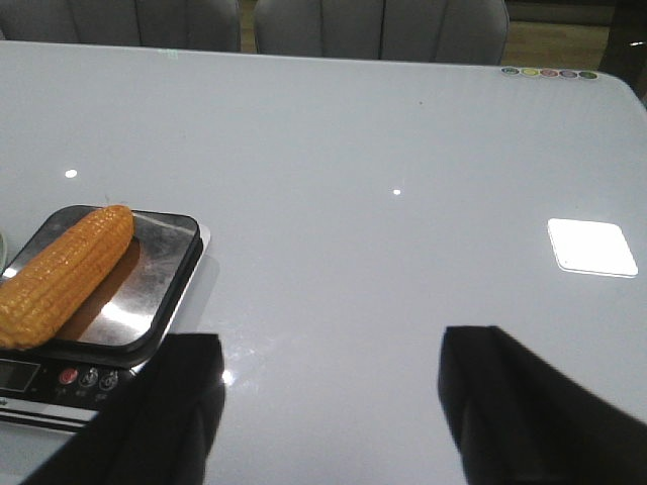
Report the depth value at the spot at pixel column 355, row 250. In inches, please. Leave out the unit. 18.3
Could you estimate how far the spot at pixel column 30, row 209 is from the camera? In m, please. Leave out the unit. 0.512
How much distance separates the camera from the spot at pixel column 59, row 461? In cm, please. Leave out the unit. 7.1
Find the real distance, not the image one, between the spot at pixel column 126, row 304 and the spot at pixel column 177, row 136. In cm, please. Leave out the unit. 30.3
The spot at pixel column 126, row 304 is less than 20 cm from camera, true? no
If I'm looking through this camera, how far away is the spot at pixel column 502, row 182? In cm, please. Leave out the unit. 54.4
